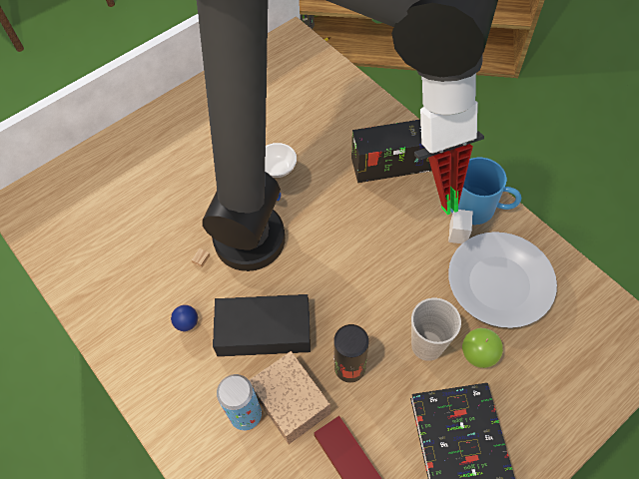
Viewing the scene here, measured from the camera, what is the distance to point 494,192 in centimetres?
121.3

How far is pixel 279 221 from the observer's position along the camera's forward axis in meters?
1.183

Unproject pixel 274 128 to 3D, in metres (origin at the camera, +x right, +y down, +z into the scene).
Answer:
(-0.096, -0.235, 1.340)

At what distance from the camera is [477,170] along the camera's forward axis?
120.0 cm

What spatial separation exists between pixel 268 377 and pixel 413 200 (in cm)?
46.2

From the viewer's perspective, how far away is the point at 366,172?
1.236 m

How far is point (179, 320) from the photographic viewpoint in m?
1.080

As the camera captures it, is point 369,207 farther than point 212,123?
Yes

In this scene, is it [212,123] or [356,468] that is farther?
[356,468]

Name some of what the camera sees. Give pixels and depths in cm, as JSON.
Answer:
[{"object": "block", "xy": [460, 227], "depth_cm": 114.9}, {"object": "box", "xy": [262, 325], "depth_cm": 106.4}]

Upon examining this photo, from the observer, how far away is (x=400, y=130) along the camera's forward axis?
1.211 m

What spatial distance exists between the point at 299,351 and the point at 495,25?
4.661 ft

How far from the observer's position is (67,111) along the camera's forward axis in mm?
1255

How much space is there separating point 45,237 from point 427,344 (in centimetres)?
75.2

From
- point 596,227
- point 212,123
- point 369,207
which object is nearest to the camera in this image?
point 212,123

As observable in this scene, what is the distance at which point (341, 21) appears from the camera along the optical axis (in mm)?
2353

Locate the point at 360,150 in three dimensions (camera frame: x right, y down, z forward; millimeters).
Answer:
(78, -168, 1190)

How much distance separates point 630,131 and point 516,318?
1295mm
